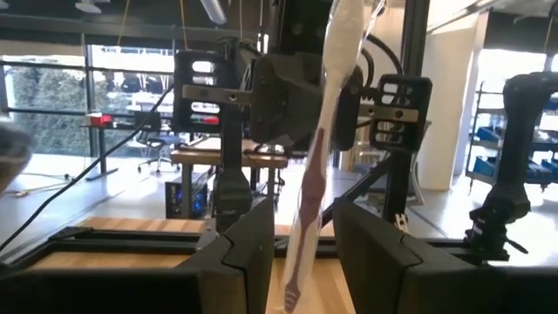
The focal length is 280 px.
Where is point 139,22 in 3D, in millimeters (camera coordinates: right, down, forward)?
(-2005, -1955, 3979)

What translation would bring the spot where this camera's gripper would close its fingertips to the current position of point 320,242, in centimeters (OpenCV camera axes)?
(8.3, 17.4, 55.3)

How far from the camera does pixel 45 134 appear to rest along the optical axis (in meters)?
4.262

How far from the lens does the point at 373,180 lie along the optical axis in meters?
0.603

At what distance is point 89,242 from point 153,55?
13.444 ft

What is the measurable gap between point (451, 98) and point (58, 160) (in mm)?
5894

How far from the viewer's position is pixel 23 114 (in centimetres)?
422.8

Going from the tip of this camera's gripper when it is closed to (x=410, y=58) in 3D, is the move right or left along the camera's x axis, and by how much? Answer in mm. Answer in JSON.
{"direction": "right", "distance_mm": 246}

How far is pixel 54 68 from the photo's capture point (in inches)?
161.36

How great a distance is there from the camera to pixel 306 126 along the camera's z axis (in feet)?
0.498

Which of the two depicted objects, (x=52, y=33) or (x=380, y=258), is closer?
(x=380, y=258)

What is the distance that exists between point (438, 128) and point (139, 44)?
4.465 m

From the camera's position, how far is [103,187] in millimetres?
3669

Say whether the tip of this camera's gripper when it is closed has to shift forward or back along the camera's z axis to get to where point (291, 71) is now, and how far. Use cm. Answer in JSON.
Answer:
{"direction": "forward", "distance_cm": 7.1}

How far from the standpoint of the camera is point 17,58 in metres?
4.088

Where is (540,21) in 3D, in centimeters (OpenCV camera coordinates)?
(394.2, -209.6, 424.6)

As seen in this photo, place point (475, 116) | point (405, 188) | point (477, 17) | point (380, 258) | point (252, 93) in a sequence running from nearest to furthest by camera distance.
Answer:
1. point (380, 258)
2. point (252, 93)
3. point (405, 188)
4. point (477, 17)
5. point (475, 116)

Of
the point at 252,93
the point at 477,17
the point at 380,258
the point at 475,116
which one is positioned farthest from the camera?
the point at 475,116

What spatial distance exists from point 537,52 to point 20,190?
24.233ft

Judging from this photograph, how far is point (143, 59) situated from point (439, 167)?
4.575 meters

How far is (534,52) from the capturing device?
14.122 feet

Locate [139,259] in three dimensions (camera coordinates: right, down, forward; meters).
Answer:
(-0.292, 0.207, 0.581)

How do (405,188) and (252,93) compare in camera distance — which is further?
(405,188)

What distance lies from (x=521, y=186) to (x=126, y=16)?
4.791m

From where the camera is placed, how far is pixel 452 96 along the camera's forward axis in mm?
3926

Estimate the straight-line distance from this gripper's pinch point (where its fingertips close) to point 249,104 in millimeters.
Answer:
115

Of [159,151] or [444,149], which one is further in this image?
[159,151]
